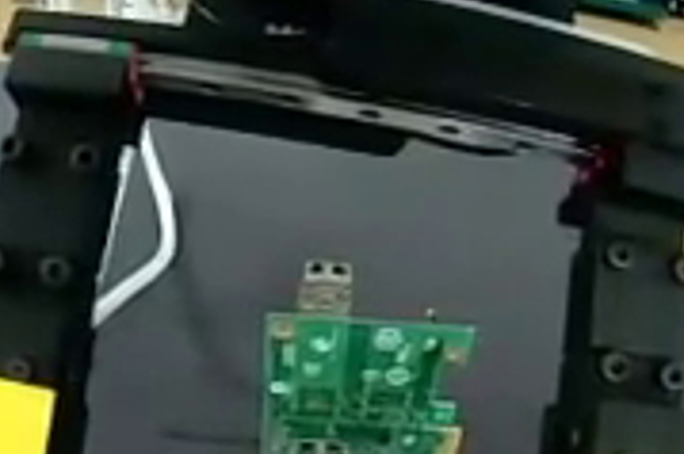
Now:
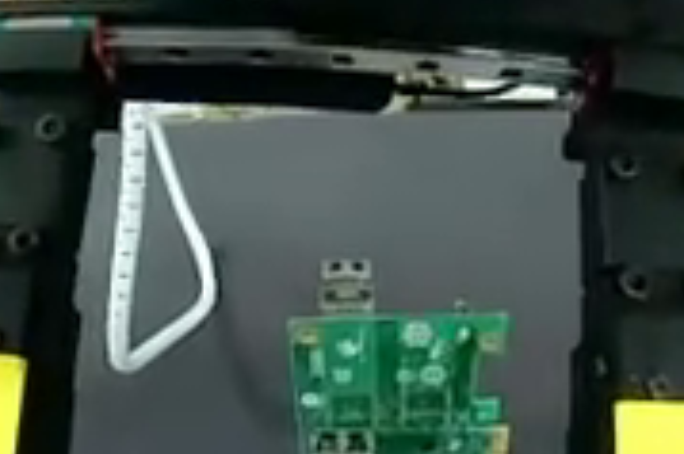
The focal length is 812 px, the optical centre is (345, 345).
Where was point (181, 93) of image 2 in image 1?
[205, 119]
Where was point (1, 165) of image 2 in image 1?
[33, 189]
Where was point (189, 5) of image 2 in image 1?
[223, 40]
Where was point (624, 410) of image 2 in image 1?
out of view
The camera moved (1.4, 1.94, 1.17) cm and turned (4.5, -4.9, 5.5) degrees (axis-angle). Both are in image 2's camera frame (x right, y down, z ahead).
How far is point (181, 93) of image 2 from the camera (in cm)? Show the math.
Same point in image 1: (205, 119)
Lens distortion: too large to triangulate
Depth by eye ≈ 15.2 cm
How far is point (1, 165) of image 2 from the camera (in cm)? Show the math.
Same point in image 1: (33, 189)
Lens distortion: too large to triangulate
Depth by eye ≈ 13.0 cm
